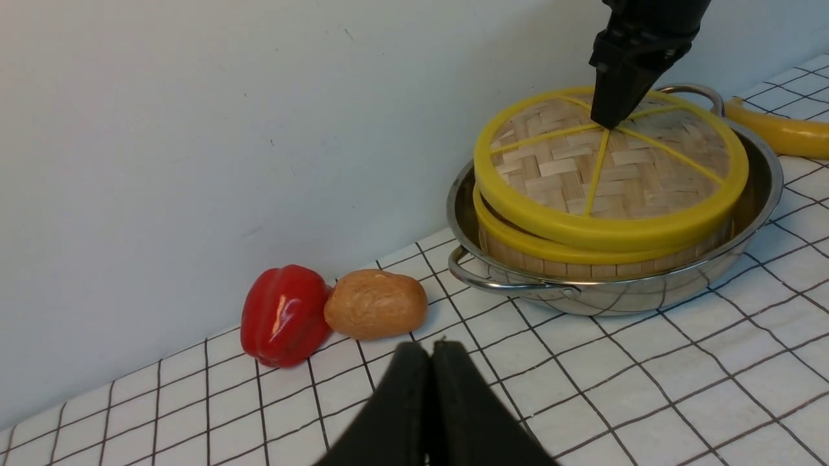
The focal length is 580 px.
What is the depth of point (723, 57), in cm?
70.1
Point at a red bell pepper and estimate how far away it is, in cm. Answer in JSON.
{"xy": [283, 332], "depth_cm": 51.4}
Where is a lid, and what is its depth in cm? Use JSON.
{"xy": [631, 188], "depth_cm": 46.8}
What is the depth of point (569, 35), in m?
0.604
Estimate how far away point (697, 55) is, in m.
0.687
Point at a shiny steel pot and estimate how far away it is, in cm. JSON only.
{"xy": [637, 293], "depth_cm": 44.2}
